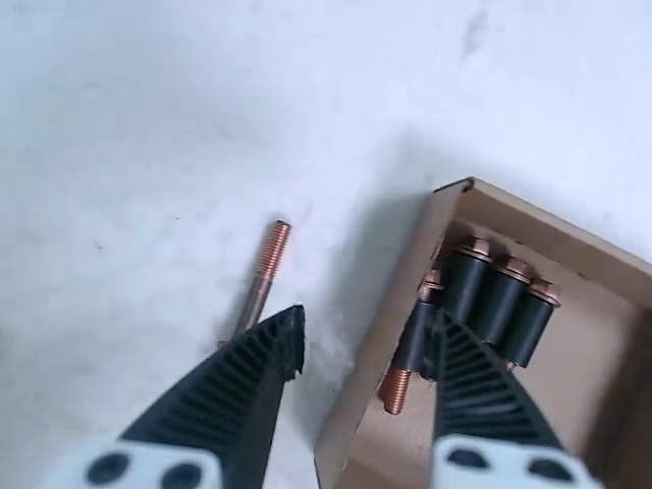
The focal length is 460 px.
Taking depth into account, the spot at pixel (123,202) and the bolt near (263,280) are 3 inches apart.
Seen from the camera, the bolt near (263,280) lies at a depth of 9 inches.
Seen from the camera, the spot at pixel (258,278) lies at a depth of 9 inches.
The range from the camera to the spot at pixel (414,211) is 9 inches.
